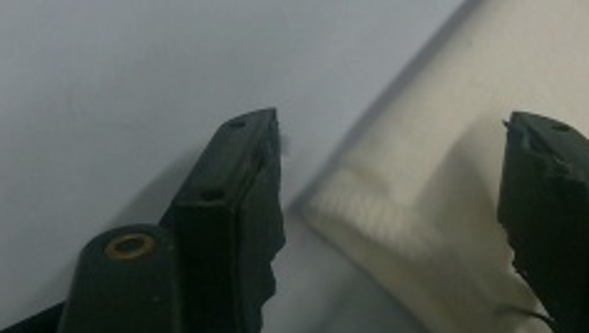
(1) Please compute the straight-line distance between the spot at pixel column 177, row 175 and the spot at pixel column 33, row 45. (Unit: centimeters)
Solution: 4.3 centimeters.
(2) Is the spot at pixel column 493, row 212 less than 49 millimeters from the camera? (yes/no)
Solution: No.
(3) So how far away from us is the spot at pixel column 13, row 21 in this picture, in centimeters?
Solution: 11.9 centimeters.
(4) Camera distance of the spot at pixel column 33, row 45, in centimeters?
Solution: 11.8 centimeters.
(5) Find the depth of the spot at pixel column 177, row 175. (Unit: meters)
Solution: 0.110 meters.
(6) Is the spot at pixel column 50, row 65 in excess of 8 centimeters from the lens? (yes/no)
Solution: Yes.
